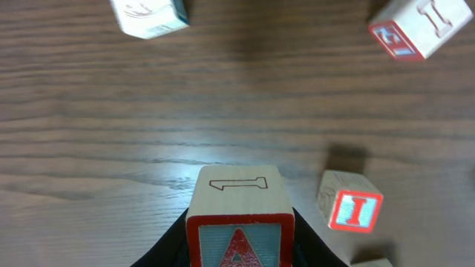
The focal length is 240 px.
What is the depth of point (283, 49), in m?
0.158
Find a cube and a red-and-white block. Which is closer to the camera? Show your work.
Cube: pixel (149, 18), depth: about 12.7 cm
Red-and-white block: pixel (350, 197), depth: about 15.2 cm
Compare the depths: 12.7 < 15.2
Answer: cube
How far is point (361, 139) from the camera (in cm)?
17.4
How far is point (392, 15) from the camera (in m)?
0.129
